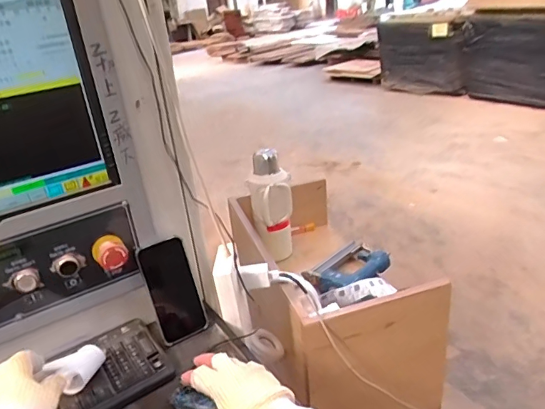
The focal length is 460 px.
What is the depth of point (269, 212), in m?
1.165
